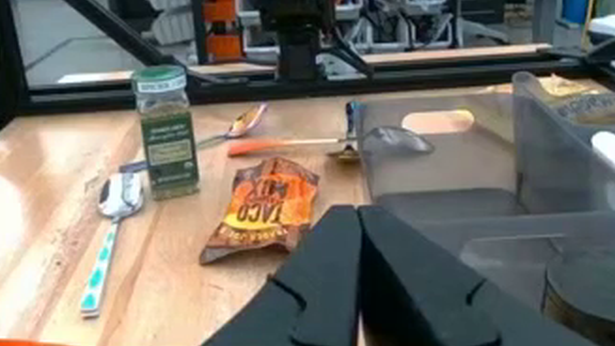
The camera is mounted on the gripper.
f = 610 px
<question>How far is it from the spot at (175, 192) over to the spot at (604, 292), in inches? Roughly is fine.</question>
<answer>15 inches</answer>
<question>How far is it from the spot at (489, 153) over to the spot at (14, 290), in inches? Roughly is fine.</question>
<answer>15 inches</answer>
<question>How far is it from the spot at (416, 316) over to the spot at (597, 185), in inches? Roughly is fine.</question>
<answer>13 inches</answer>
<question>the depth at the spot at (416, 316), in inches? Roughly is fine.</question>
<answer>3 inches</answer>
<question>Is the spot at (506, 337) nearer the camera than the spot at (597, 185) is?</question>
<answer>yes</answer>
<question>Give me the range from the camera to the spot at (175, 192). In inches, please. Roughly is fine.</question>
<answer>21 inches</answer>
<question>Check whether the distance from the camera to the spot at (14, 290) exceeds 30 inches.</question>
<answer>no</answer>
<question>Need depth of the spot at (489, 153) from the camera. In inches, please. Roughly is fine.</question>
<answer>19 inches</answer>
